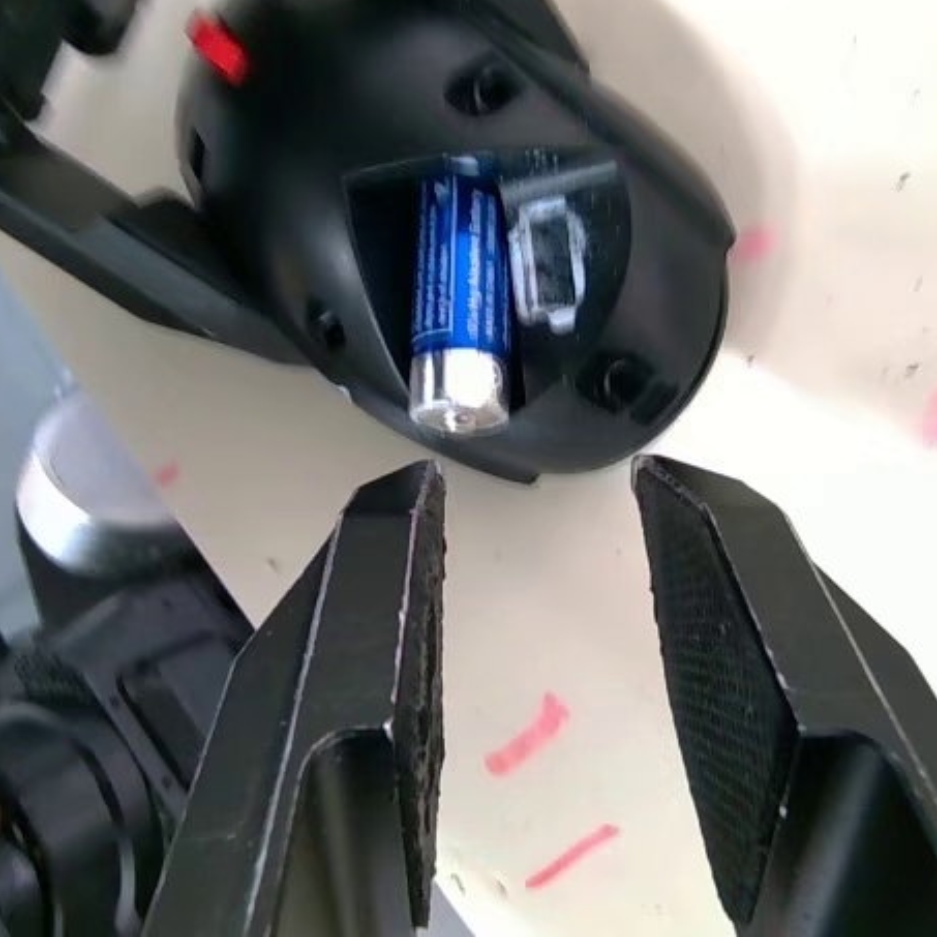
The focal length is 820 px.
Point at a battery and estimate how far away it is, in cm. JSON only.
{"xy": [462, 280], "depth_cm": 11.3}
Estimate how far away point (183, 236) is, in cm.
13.6
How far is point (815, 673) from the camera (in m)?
0.061
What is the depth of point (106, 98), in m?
0.173
